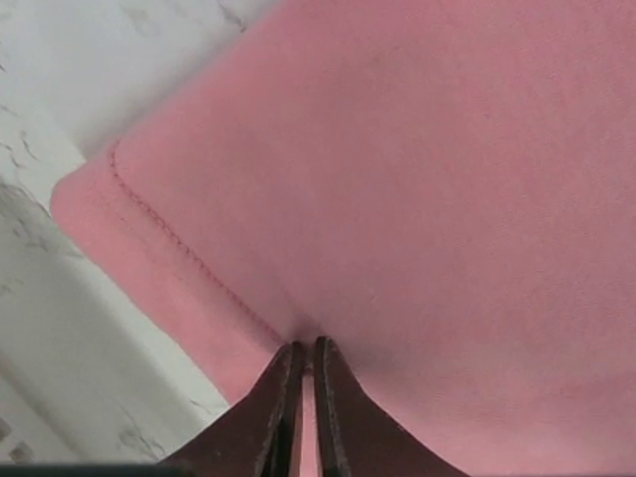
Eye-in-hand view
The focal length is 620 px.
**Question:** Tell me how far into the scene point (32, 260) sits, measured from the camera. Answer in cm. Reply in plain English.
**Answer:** Estimated at 17 cm.

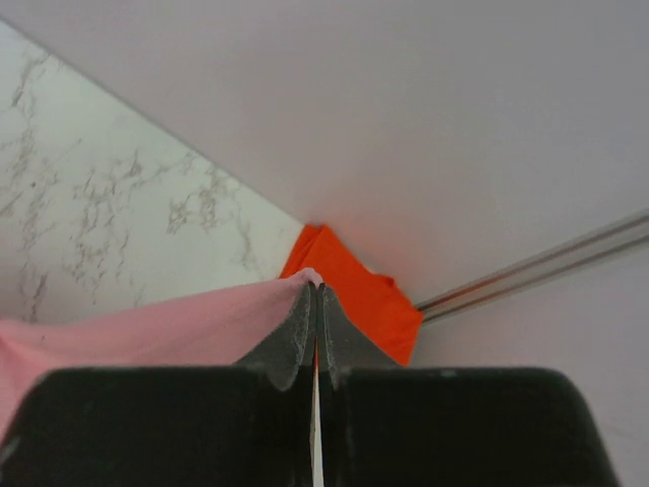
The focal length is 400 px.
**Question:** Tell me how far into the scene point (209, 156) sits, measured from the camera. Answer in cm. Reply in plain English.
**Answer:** Estimated at 58 cm.

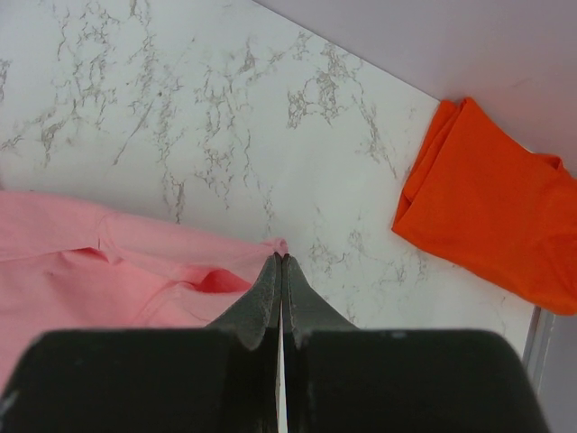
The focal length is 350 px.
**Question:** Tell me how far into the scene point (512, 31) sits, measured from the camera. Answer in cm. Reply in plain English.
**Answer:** Estimated at 35 cm.

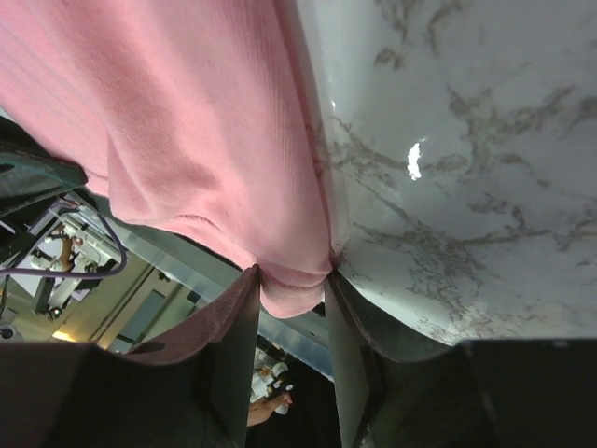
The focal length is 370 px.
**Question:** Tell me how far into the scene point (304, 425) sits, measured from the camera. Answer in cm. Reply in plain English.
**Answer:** Estimated at 92 cm.

